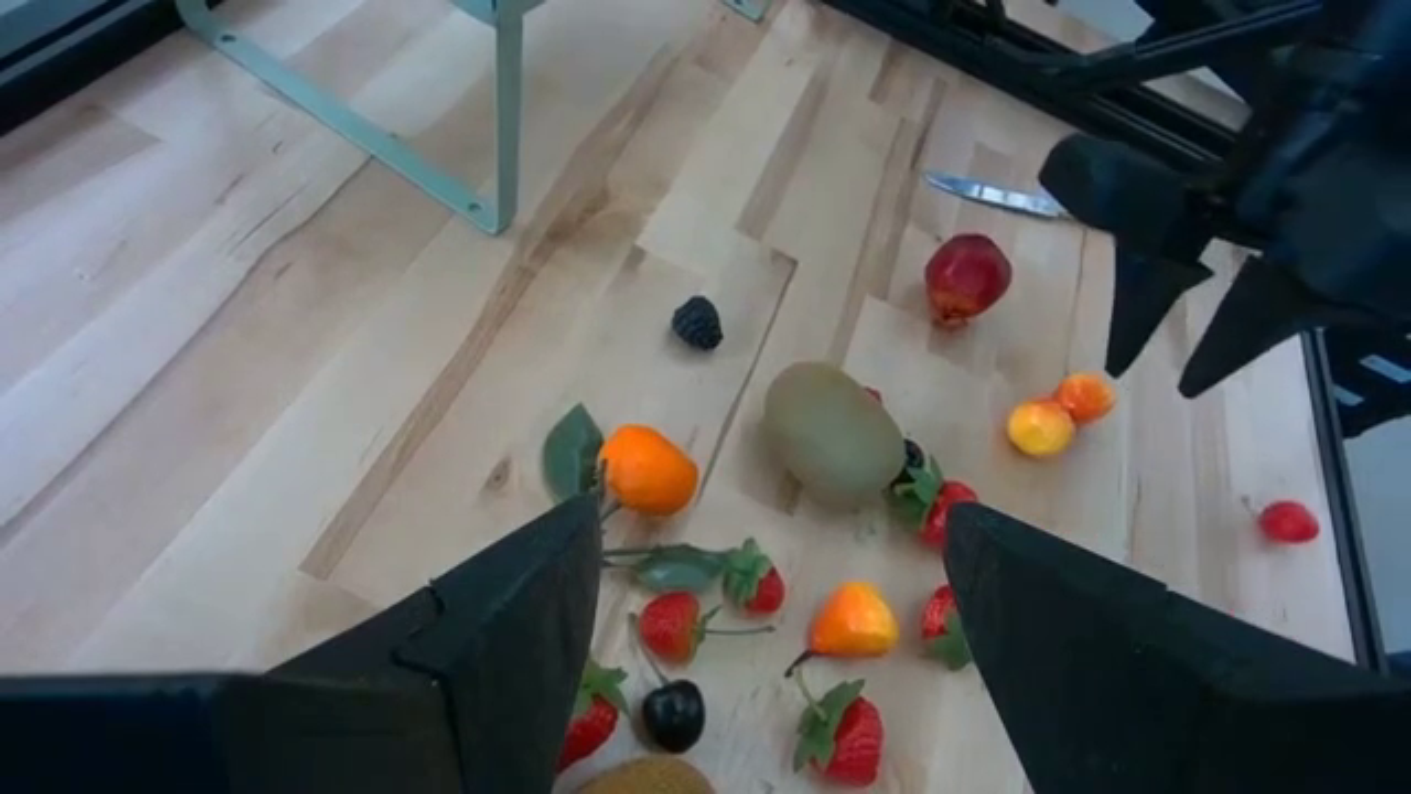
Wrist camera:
- Would the robot find the red apple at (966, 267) narrow enough for its fingers, which open to 0.03 m? Reply YES or NO.
- NO
- Can you confirm whether the orange at (649, 464) is narrower than 0.023 m? Reply YES or NO.
- NO
- To bring the red apple to the leaf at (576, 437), should the robot move it toward the left or the right side of the image?
- left
- If the fingers spread to 0.096 m, is the kiwi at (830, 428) too wide for them? Reply YES or NO.
- NO
